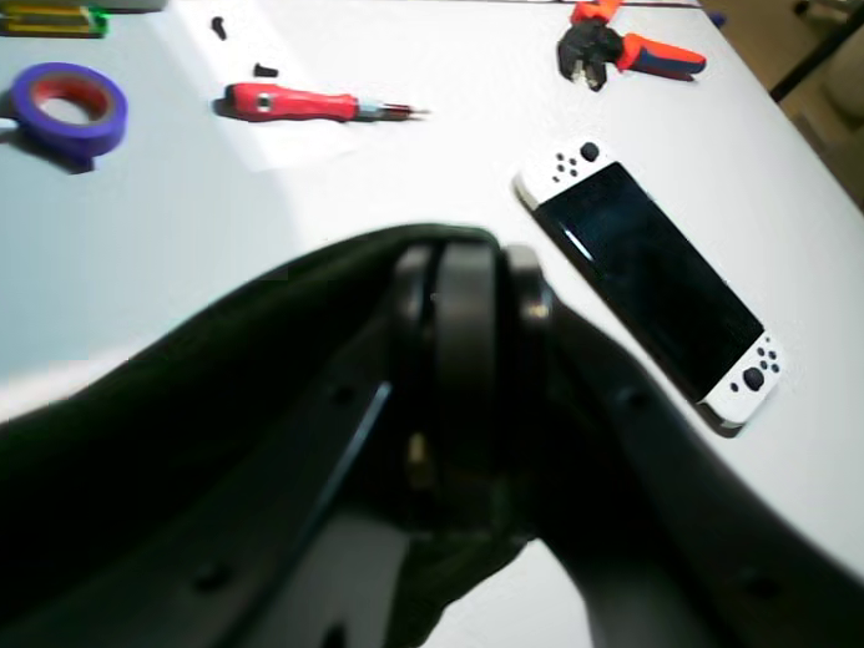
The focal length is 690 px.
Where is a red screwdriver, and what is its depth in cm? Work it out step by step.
Position in the image: (302, 105)
Opposite edges: (216, 101), (398, 104)
Size in pixels = √((398 - 216)² + (104 - 101)²) = 182 px
Real size ≈ 11.5 cm
Distance = focal length · real size / size in pixels = 690 · 11.5 / 182 = 43.6 cm
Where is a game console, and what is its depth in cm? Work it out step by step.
Position in the image: (650, 279)
Opposite edges: (549, 156), (761, 402)
Size in pixels = √((761 - 549)² + (402 - 156)²) = 325 px
Real size ≈ 23.3 cm
Distance = focal length · real size / size in pixels = 690 · 23.3 / 325 = 49.5 cm
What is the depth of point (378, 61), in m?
0.489
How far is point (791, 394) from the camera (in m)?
0.531
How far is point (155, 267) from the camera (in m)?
0.329
